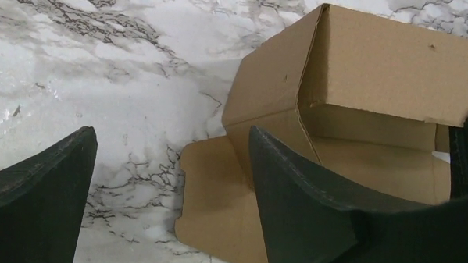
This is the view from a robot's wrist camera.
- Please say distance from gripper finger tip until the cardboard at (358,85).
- I estimate 0.089 meters.
